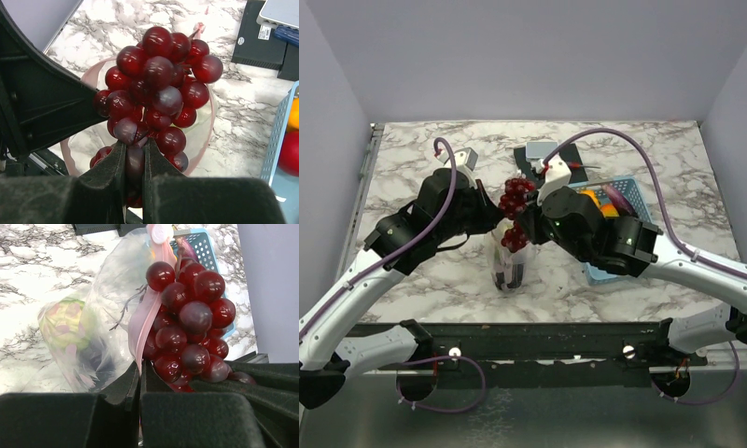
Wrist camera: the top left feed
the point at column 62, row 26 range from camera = 61.8 centimeters
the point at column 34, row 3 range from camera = 55.4 centimeters
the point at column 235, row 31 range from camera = 48.5 centimeters
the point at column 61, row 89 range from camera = 13.9 centimeters
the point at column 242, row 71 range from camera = 45.3 centimeters
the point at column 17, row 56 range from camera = 11.6 centimeters
